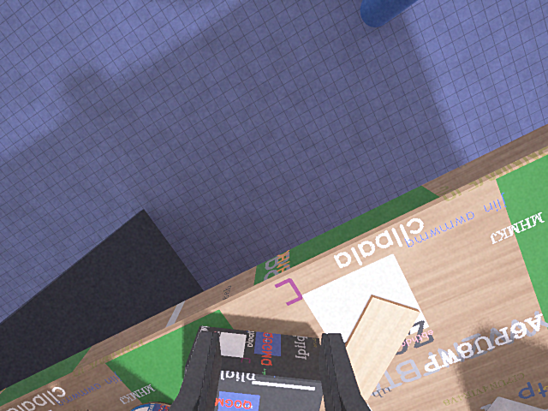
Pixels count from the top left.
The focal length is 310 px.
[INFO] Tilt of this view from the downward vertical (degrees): 19 deg
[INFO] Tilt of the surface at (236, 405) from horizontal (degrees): 0 deg
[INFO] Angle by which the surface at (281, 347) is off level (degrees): 90 deg
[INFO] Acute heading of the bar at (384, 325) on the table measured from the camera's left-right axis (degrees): 71 deg
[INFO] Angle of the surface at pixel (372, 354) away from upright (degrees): 90 deg
